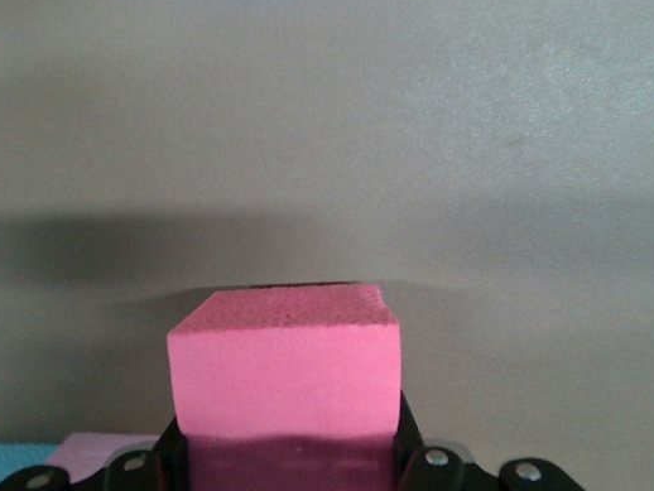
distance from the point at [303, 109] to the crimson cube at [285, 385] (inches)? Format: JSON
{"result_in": 4.4}
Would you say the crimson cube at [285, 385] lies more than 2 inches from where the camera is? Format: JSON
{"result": true}
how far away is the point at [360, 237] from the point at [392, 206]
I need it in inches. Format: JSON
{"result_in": 0.7}
